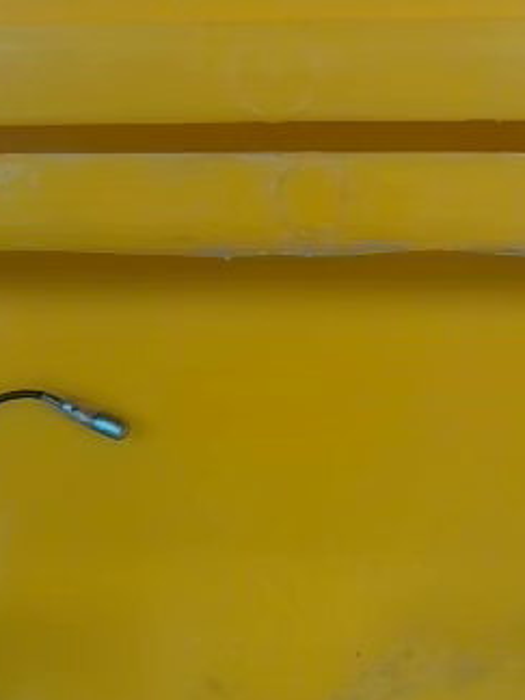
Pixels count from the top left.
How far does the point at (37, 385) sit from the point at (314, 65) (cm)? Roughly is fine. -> 11
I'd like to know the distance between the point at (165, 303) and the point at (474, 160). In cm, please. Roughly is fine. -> 9
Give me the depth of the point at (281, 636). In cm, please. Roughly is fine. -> 22
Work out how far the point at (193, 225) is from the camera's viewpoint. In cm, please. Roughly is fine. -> 14
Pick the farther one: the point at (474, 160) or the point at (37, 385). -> point at (37, 385)
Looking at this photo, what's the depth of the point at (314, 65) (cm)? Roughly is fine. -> 13
